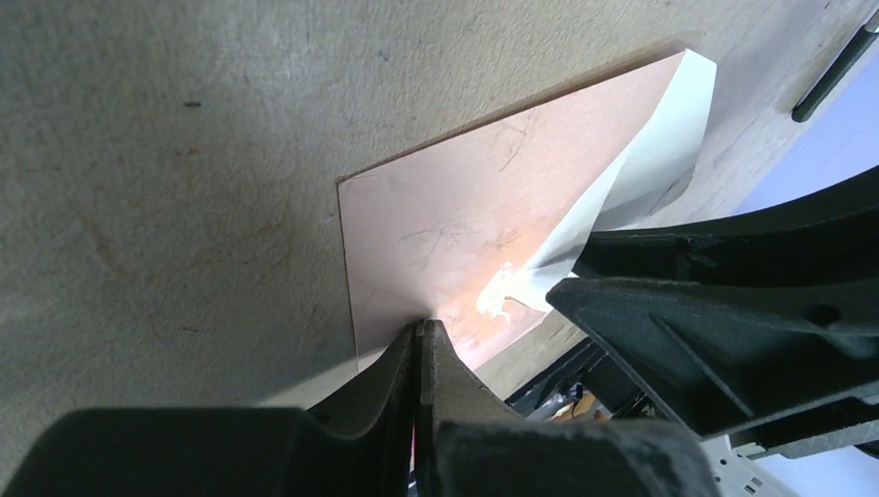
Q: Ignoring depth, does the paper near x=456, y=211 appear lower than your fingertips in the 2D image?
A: no
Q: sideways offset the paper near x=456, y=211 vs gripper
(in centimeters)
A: right by 1.1
